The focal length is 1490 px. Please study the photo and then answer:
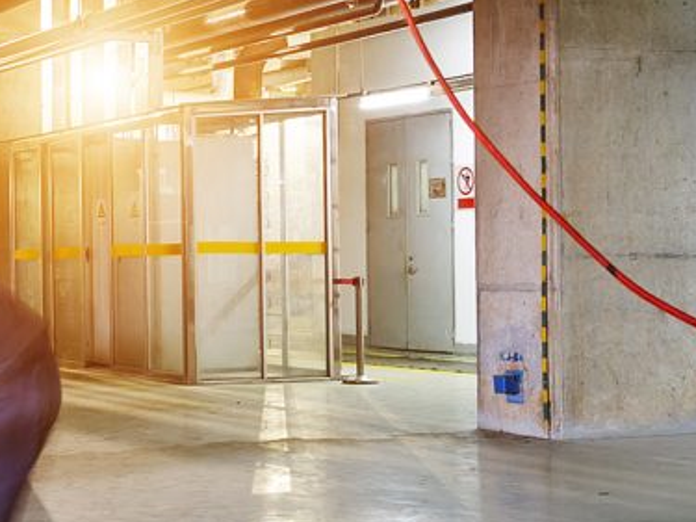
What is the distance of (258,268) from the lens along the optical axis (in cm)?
1437

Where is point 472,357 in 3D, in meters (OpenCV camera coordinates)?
(1.30, 1.05, 17.14)

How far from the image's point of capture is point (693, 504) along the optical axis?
25.1ft

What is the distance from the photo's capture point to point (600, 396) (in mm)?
10176

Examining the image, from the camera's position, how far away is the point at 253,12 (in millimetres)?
13572

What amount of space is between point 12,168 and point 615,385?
8809mm

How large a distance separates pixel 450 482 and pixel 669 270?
2.80 m

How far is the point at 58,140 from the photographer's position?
51.5 feet

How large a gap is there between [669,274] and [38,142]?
7.88 meters

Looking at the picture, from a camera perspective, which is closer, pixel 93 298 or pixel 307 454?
pixel 307 454

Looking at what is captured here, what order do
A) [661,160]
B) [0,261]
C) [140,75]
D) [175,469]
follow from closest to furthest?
[175,469], [661,160], [140,75], [0,261]

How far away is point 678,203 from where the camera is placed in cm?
1048

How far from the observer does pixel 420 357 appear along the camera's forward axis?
17.7 meters

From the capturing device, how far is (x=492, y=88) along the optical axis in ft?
34.5

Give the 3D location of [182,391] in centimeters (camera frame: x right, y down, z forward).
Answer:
(-148, 118, 1351)

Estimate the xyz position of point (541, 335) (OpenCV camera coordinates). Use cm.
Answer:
(119, 47, 1011)

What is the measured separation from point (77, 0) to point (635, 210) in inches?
264

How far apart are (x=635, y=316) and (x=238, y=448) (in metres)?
2.71

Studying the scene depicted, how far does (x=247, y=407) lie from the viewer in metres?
12.2

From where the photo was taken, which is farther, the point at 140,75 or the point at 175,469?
the point at 140,75

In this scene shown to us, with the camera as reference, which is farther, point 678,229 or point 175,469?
point 678,229

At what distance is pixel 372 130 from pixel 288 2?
16.2 ft

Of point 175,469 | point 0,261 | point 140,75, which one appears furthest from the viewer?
point 0,261
